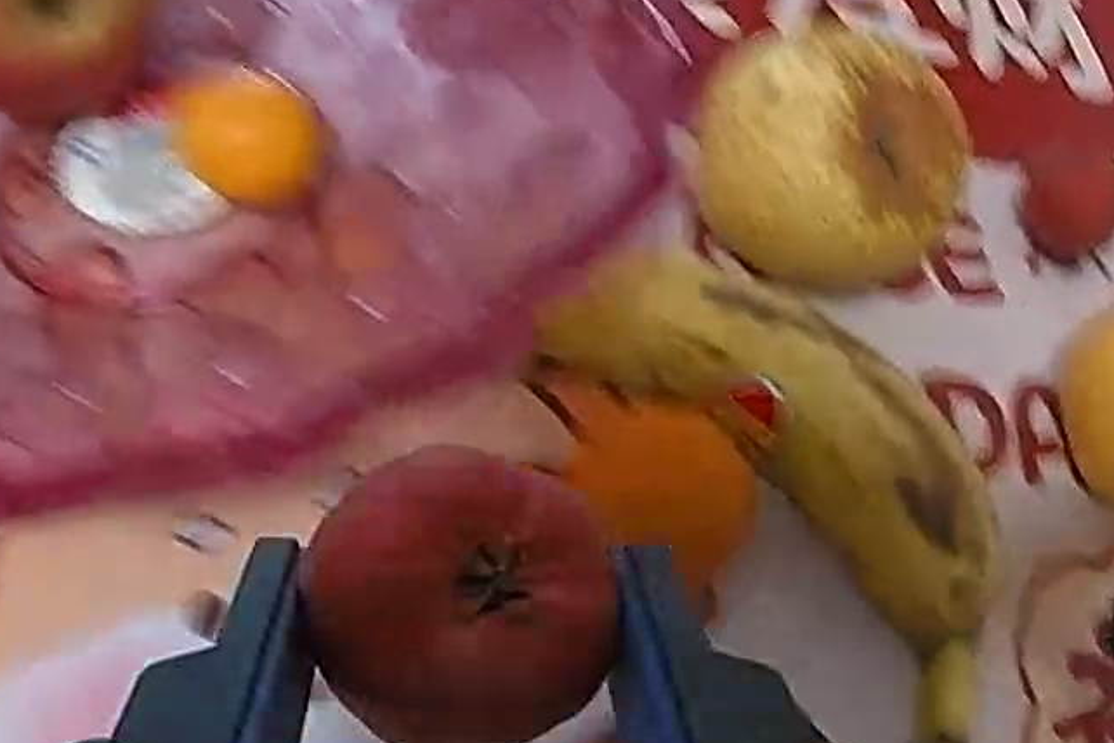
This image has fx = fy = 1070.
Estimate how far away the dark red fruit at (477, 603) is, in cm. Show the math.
Physical size ≈ 3.2 cm
Edge pixels: (304, 603), (616, 603)
Size in pixels = 616 - 304 = 312 px
Distance from the camera = focal length × physical size / size in pixels = 1070 × 3.2 / 312 = 11.0 cm
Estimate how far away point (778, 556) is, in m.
0.224
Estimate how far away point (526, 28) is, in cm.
26.6
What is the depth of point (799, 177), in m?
0.230
